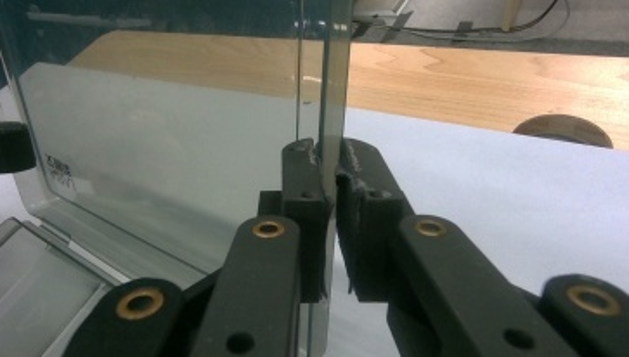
Query: Which one is deeper in the image, the spot at (x=260, y=252) or the lid at pixel (x=175, y=103)?
Result: lid at pixel (x=175, y=103)
Query: Which one is deeper in the image, the spot at (x=439, y=136) or the spot at (x=449, y=233)?
Result: spot at (x=439, y=136)
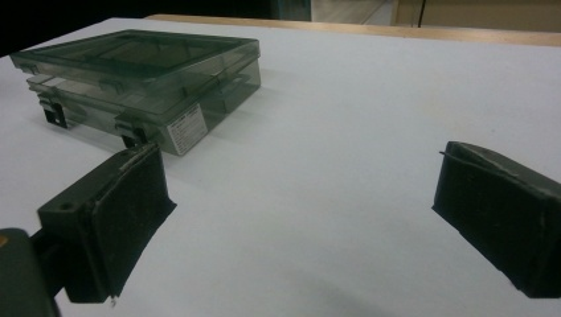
Query: Which one is deeper in the image, the box at pixel (x=142, y=82) or the spot at (x=281, y=13)?
Result: spot at (x=281, y=13)
Query: Which one is deeper in the image, the spot at (x=222, y=58) or the spot at (x=331, y=263)?
Result: spot at (x=222, y=58)
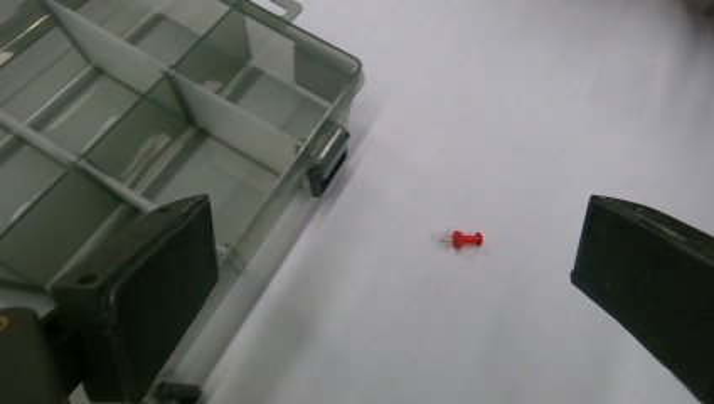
Query: Which one is deeper in the image, the pushpin at pixel (x=465, y=241) or the spot at (x=522, y=108)?
Result: spot at (x=522, y=108)
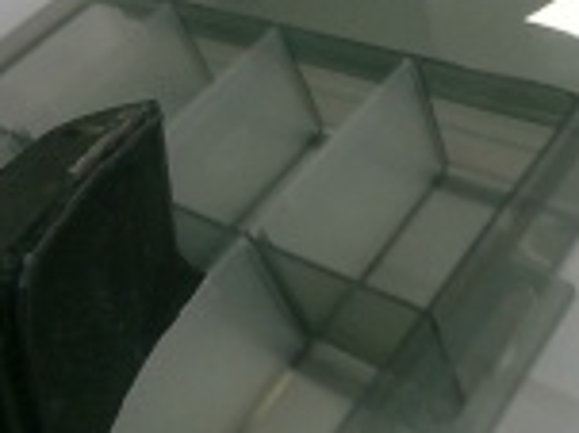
Query: Which one is deeper in the image, the spot at (x=347, y=227) or the spot at (x=308, y=116)?
Result: spot at (x=308, y=116)
